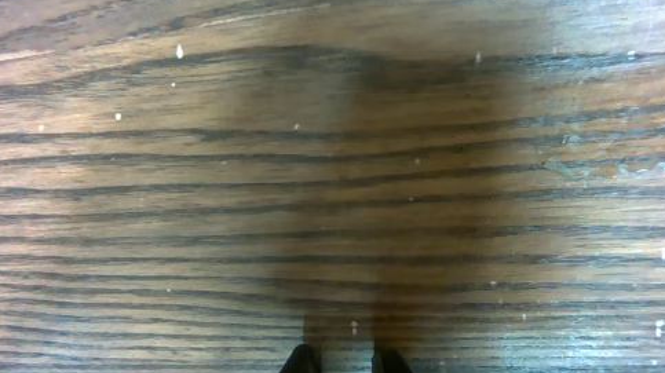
How far is it from pixel column 207, row 306 over to pixel column 172, row 73? In the real scene, pixel column 207, row 306 and pixel column 172, row 73 are separated by 50mm, point to point.
Find the depth of pixel column 59, row 329. Pixel column 59, row 329 is at a depth of 112mm.
Calculate the distance from pixel column 59, row 329 to pixel column 204, row 230. The 3D distance between pixel column 59, row 329 and pixel column 204, row 230 comes to 51mm.
Camera-to-pixel column 172, row 73 range? The distance between the lens and pixel column 172, row 73 is 89mm.
Straight-line distance, pixel column 141, row 150 to pixel column 380, row 321? Straight-line distance, pixel column 141, row 150 to pixel column 380, row 321: 61mm.
Range to pixel column 207, row 306? The z-distance from the camera to pixel column 207, row 306 is 101mm.
Where along the depth axis is pixel column 347, row 237, counting from the camera? Pixel column 347, row 237 is at a depth of 89mm.
